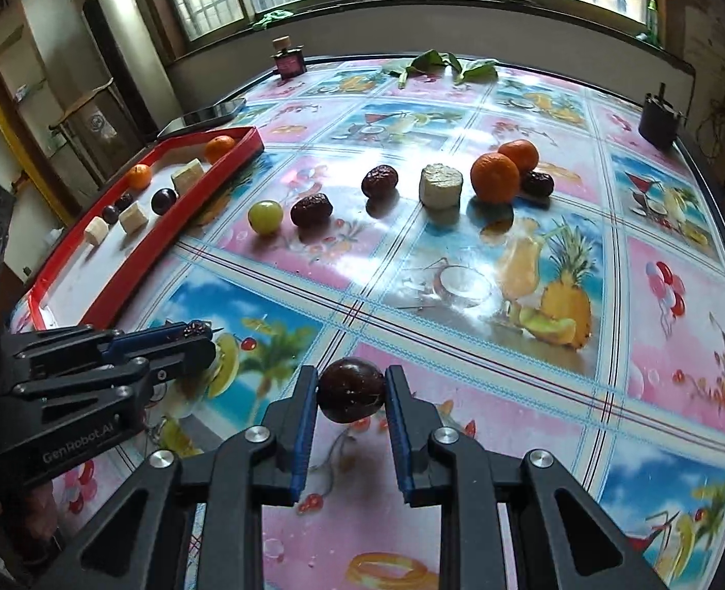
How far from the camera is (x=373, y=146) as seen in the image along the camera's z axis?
10.73 inches

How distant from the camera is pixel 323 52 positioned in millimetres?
1095

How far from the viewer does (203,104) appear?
1.535 m

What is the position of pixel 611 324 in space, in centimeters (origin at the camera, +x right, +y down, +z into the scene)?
(14.1, 1.6, 13.8)

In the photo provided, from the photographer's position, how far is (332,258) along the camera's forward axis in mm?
198

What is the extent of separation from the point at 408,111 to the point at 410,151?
98 mm

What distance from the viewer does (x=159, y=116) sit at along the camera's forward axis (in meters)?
1.403

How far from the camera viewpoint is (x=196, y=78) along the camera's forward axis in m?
1.388

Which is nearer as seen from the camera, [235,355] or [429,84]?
[235,355]

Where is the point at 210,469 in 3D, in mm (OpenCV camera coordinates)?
(-38, 44, 65)

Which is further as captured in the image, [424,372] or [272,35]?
[272,35]

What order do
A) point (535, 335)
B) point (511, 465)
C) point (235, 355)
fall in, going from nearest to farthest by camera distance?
1. point (511, 465)
2. point (535, 335)
3. point (235, 355)

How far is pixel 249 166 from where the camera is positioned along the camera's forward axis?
29.4cm

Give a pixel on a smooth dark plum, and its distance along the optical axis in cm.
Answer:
(351, 391), 11.0 cm

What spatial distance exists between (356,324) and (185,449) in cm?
11.7

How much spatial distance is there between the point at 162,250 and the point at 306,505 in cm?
22.6

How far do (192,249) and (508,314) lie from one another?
0.772 ft

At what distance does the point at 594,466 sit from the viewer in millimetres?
101
